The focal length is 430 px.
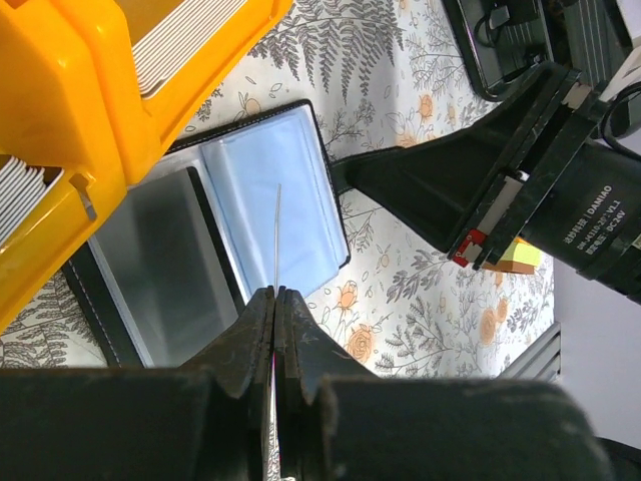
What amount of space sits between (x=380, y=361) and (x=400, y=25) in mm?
248

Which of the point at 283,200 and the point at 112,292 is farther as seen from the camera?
the point at 283,200

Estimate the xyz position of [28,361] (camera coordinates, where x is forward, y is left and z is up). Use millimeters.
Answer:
(147, 107, -44)

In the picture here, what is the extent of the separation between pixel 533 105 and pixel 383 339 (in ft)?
0.599

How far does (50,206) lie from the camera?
0.112 meters

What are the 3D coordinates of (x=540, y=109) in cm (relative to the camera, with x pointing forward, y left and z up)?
(20.2, -9.8, 5.9)

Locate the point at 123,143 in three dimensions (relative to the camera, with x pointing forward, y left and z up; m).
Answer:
(0.121, 0.058, 0.028)

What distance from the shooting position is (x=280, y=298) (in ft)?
0.422

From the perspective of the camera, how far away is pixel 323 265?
0.252m

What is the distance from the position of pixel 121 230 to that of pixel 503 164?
0.574 ft

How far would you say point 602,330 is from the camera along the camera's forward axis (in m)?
0.626

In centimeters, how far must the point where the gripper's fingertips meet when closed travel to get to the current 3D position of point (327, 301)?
12.6

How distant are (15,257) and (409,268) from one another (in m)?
0.279

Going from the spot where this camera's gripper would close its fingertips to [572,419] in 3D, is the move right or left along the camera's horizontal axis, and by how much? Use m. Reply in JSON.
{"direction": "right", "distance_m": 0.034}

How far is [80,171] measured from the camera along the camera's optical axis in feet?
0.378

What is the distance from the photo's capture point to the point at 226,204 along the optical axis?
20.2cm

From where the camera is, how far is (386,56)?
313 millimetres

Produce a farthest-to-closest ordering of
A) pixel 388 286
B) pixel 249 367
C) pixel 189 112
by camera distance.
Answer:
pixel 388 286 → pixel 189 112 → pixel 249 367

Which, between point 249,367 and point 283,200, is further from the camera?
point 283,200

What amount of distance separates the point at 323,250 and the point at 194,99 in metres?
0.121

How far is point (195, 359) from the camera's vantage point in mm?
82

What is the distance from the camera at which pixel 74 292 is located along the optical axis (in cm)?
15.4

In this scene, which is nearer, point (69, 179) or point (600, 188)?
point (69, 179)

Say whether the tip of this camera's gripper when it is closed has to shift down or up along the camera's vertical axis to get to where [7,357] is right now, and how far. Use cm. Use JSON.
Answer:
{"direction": "down", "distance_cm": 2.1}

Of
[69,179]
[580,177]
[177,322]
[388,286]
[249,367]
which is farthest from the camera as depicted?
[388,286]

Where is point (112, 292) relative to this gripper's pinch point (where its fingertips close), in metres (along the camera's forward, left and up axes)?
(0.014, 0.066, 0.000)

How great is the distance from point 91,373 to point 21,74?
3.59 inches
